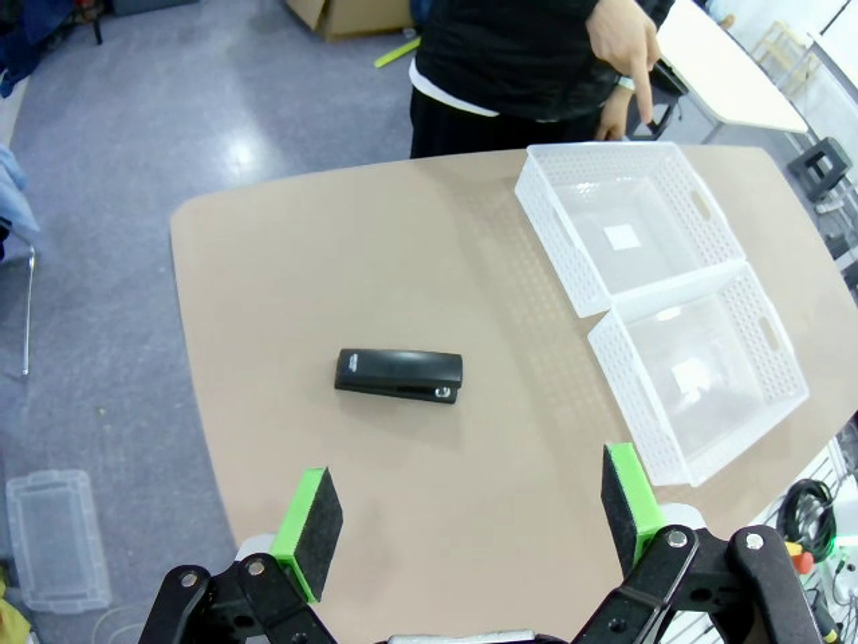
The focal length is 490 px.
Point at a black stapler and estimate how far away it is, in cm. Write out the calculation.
Location: (404, 374)
Edges: (336, 366), (462, 380)
Apparent span = sqrt((462 - 336)^2 + (380 - 366)^2) = 127 px
Physical span: about 11.3 cm
Distance = focal length * physical span / apparent span = 490 * 11.3 / 127 = 43.6 cm
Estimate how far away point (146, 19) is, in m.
1.87
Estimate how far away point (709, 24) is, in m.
1.22
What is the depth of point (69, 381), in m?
1.17
